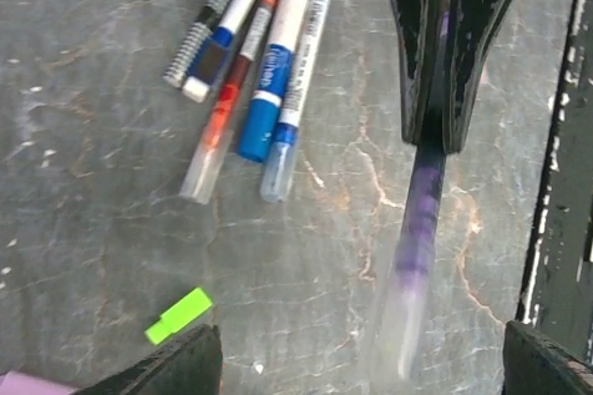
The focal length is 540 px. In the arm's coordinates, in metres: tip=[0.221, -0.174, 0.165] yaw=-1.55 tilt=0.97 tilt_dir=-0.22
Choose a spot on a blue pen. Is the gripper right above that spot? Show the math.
Blue pen: pixel (254, 143)
Where the gripper would land: (271, 315)
Offset right in the image ~ -0.011 m
Offset up in the image ~ 0.092 m
Image right, in the arm's axes = (cos(yaw), sin(yaw)) = (cos(-1.55), sin(-1.55)) = (0.021, -1.000)
Image up, in the arm's axes = (-sin(yaw), cos(yaw)) = (1.000, 0.021)
Move = offset right * image right + offset up * image up = -0.011 * (0.021, -1.000) + 0.092 * (1.000, 0.021) = (0.092, 0.013) m
Target = tip + move = (0.221, -0.174) + (0.092, 0.013) = (0.313, -0.161) m
Distance to move = sqrt(0.092**2 + 0.013**2) = 0.093 m
Lined up (within 0.02 m)? 0.093 >= 0.02, so no
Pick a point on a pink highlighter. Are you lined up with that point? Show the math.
Pink highlighter: pixel (19, 393)
Where the gripper would land: (271, 315)
Offset right in the image ~ -0.117 m
Offset up in the image ~ -0.032 m
Image right, in the arm's axes = (cos(yaw), sin(yaw)) = (cos(-1.55), sin(-1.55)) = (0.021, -1.000)
Image up, in the arm's axes = (-sin(yaw), cos(yaw)) = (1.000, 0.021)
Move = offset right * image right + offset up * image up = -0.117 * (0.021, -1.000) + (-0.032) * (1.000, 0.021) = (-0.034, 0.116) m
Target = tip + move = (0.221, -0.174) + (-0.034, 0.116) = (0.187, -0.058) m
Distance to move = sqrt((-0.034)**2 + 0.116**2) = 0.121 m
Lined up (within 0.02 m)? 0.121 >= 0.02, so no
